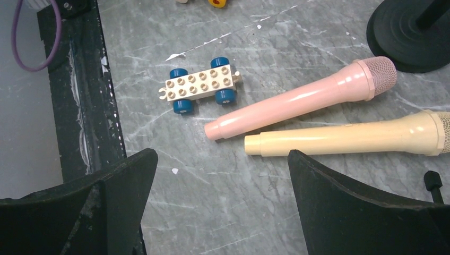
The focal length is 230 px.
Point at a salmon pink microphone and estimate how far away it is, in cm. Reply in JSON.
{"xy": [302, 98], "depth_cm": 27.6}
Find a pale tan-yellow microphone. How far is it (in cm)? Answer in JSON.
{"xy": [345, 141], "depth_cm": 25.8}
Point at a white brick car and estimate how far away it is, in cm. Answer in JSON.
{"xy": [200, 91], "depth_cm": 31.4}
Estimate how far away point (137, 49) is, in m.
0.38
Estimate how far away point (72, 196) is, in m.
0.07
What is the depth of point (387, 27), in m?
0.28
